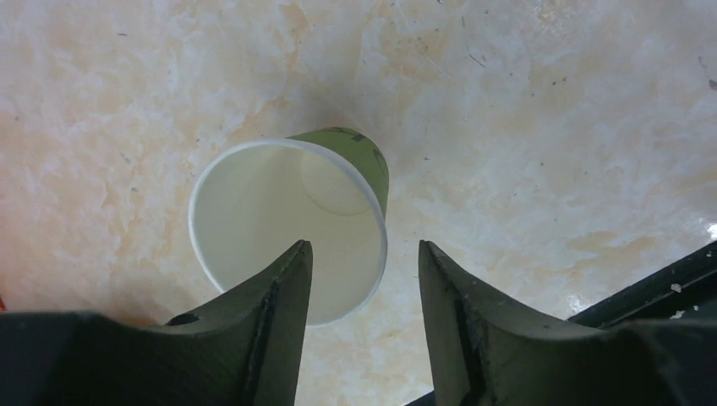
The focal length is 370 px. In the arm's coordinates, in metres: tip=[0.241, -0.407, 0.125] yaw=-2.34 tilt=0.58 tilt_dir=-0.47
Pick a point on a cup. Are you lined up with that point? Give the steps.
Cup: pixel (294, 188)
Where the gripper would land: (395, 183)
Offset right in the image ~ -0.065 m
Offset up in the image ~ -0.002 m
Image right, in the arm's axes = (cos(yaw), sin(yaw)) = (cos(-2.34), sin(-2.34)) = (-0.696, -0.718)
Image up, in the arm's axes = (-sin(yaw), cos(yaw)) = (0.718, -0.696)
Move = offset right * image right + offset up * image up = -0.065 * (-0.696, -0.718) + (-0.002) * (0.718, -0.696) = (0.044, 0.048) m
Goal = tip + move = (0.241, -0.407) + (0.044, 0.048) = (0.285, -0.359) m
Distance to move = sqrt(0.044**2 + 0.048**2) = 0.065 m
Lined up (within 0.02 m)? 0.065 >= 0.02, so no
